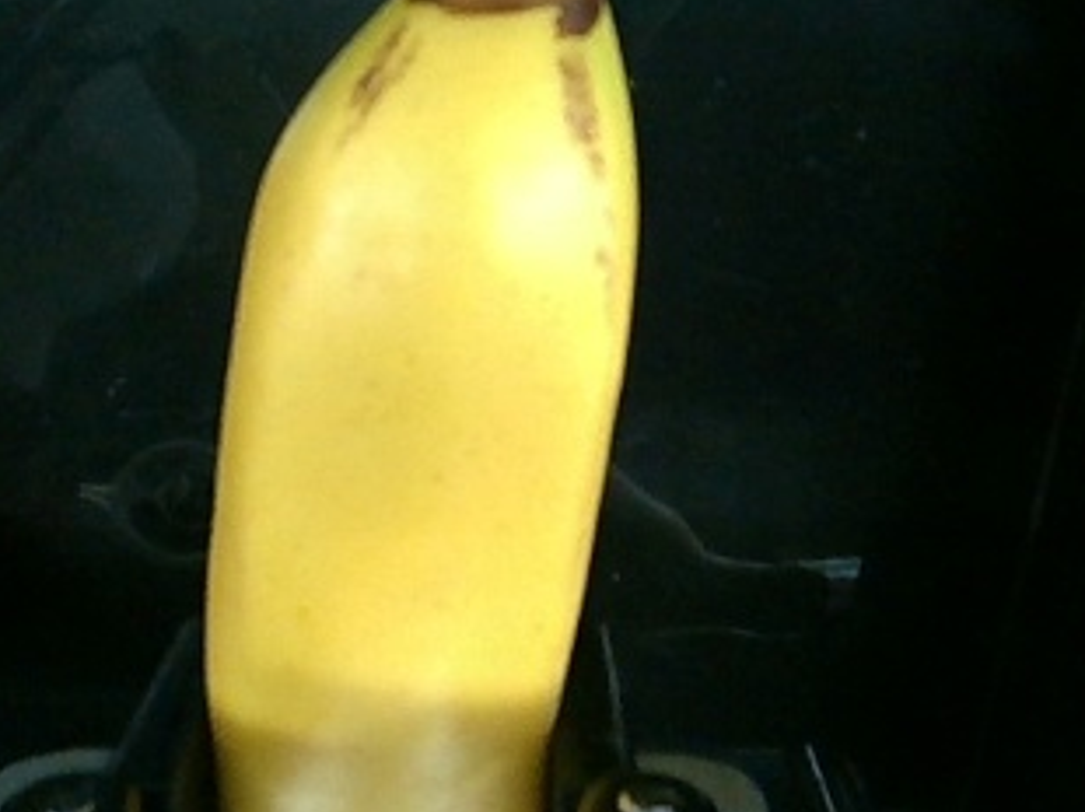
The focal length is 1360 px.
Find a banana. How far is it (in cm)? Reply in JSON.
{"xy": [439, 271], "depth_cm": 12.1}
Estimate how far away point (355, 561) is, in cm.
12.7
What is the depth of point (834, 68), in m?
0.21
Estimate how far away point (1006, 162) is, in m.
0.22
